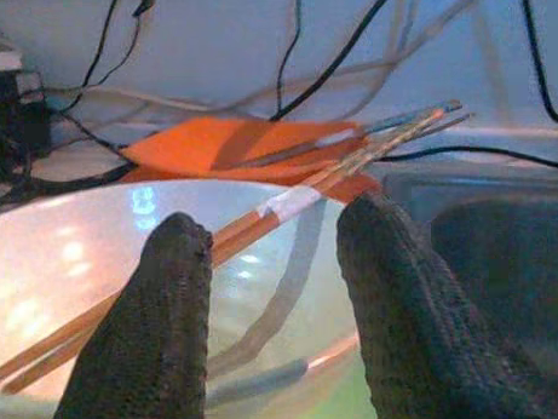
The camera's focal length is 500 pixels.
Find the distance between the point at x=230, y=72 and the camera. Reply in plain English. The range from the camera to the point at x=230, y=72 is 21.2 inches.
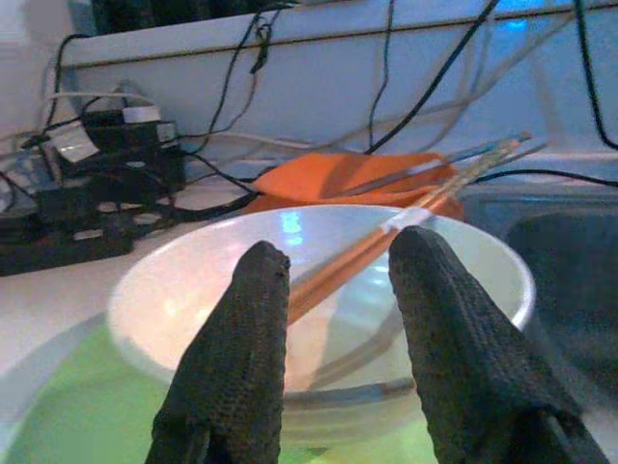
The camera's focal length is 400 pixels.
Find the distance between the point at x=224, y=181 and the camera. Reply in plain English. The range from the camera to the point at x=224, y=181 is 23.2 inches.
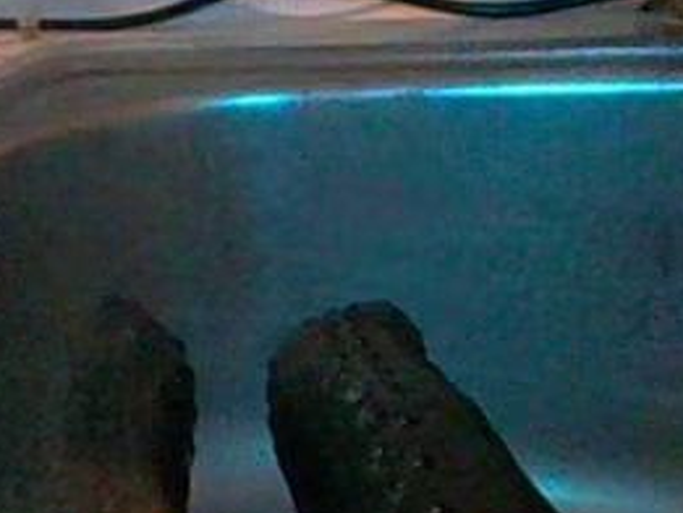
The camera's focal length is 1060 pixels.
Find the distance between the point at x=603, y=160 and the camera. Reply in plain English. The range from the camera to the point at x=603, y=160 is 14.2 inches.
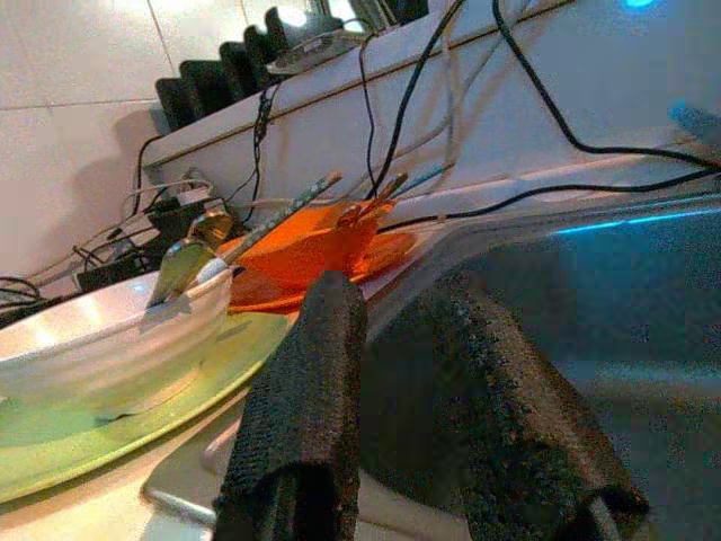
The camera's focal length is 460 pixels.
Find the distance between the point at x=675, y=299 and the camera. Reply in plain English. The range from the camera to the point at x=675, y=299 is 15.2 inches.
